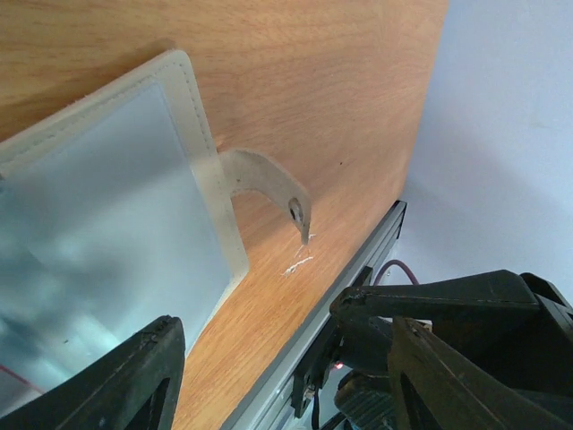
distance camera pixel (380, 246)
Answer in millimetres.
523mm, roughly.
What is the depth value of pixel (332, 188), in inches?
It's 10.2in away.
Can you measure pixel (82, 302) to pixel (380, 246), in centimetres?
Roughly 47.5cm in a straight line.
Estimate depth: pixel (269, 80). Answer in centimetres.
Looks like 14.8cm.
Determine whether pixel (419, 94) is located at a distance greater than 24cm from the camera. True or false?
True.
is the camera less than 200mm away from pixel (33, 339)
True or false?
True.
